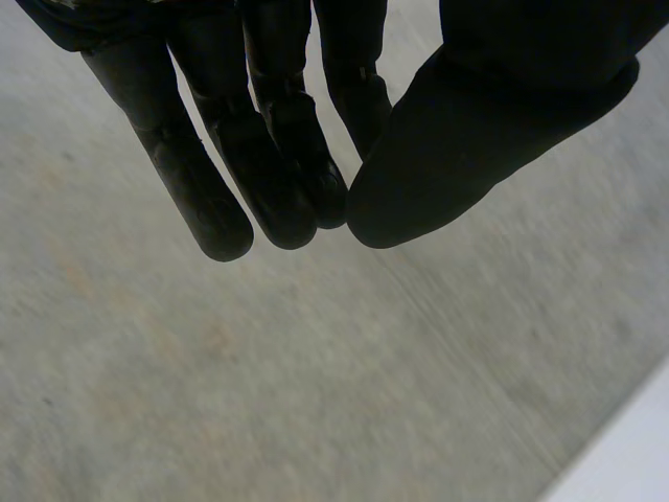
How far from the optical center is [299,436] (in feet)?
1.65

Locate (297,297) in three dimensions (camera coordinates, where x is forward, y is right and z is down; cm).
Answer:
(54.8, -5.1, 5.7)

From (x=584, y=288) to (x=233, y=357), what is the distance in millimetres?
509

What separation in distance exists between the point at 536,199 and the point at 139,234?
0.58 metres

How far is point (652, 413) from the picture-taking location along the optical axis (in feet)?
1.66

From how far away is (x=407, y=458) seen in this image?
20.00 inches

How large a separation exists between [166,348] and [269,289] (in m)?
0.15

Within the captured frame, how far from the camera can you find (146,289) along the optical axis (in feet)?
1.74

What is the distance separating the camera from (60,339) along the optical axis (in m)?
0.50

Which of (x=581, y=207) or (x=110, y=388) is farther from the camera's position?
(x=581, y=207)

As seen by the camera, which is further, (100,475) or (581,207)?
(581,207)

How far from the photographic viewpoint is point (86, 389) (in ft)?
1.61

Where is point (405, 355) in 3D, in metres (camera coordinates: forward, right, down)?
(0.543, 0.092, 0.133)

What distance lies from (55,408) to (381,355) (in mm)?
398

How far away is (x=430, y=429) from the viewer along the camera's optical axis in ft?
1.71

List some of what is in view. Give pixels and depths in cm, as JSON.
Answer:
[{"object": "table", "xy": [627, 464], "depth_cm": 46.3}]

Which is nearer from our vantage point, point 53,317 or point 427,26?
point 53,317

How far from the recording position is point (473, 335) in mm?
561
